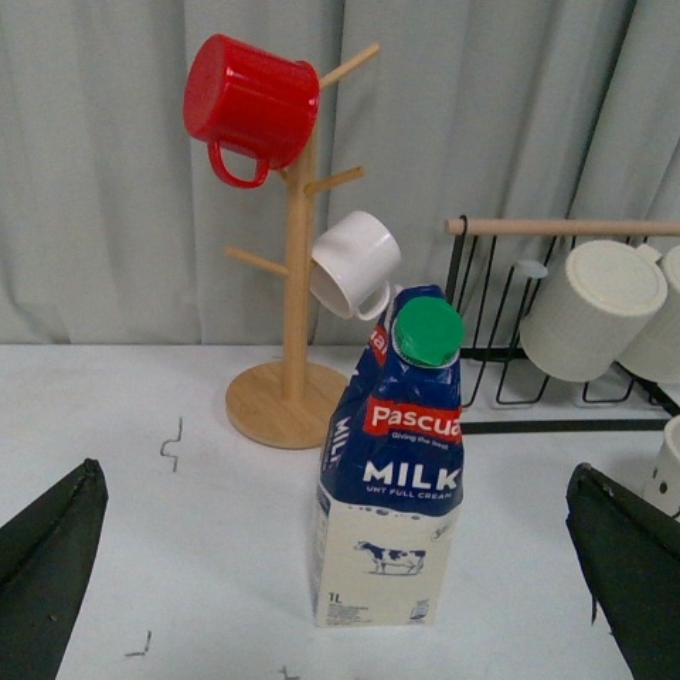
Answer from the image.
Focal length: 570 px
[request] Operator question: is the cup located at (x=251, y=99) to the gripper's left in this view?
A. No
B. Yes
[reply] B. Yes
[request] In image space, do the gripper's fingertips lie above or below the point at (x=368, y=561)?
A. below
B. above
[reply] B. above
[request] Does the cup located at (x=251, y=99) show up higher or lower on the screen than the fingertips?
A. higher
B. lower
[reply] A. higher
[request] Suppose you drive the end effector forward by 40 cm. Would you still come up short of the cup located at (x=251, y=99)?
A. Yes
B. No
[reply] B. No
